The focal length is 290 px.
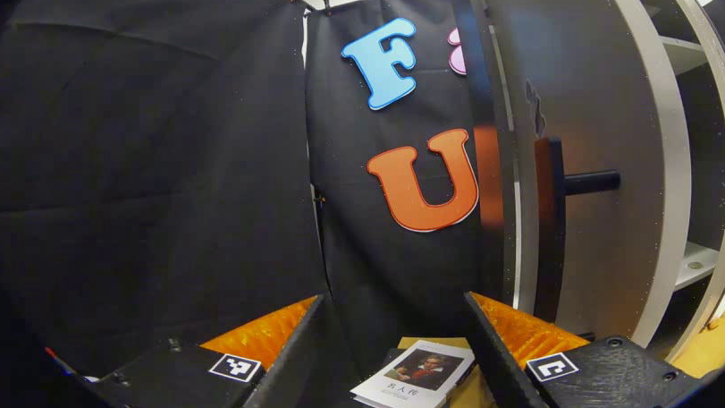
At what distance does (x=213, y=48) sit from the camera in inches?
21.75

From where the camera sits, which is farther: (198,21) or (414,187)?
(414,187)

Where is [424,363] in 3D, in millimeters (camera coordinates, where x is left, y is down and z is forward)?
(-123, 413, 540)

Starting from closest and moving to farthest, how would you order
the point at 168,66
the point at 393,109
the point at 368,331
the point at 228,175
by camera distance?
1. the point at 168,66
2. the point at 228,175
3. the point at 393,109
4. the point at 368,331

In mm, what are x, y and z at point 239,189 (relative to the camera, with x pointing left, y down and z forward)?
(322, -36, 695)

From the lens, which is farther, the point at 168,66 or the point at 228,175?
the point at 228,175

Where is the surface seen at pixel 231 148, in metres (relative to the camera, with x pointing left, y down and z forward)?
(0.342, -0.152, 0.668)

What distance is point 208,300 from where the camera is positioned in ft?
1.989

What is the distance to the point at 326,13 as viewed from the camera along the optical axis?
0.870 metres

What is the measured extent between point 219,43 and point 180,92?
195 mm

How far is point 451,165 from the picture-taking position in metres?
0.835

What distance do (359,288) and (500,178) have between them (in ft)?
2.662

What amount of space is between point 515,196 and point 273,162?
682 millimetres

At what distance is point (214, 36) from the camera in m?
0.540

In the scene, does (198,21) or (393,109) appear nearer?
(198,21)

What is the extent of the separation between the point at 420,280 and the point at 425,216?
0.826 ft

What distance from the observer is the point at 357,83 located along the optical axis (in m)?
0.885

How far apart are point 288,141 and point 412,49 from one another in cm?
53.2

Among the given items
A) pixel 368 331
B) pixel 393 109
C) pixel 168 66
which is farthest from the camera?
pixel 368 331

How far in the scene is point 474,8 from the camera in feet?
0.835

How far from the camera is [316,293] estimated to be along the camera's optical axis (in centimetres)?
95.5

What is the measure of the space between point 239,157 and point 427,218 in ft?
1.943

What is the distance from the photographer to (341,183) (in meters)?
0.942
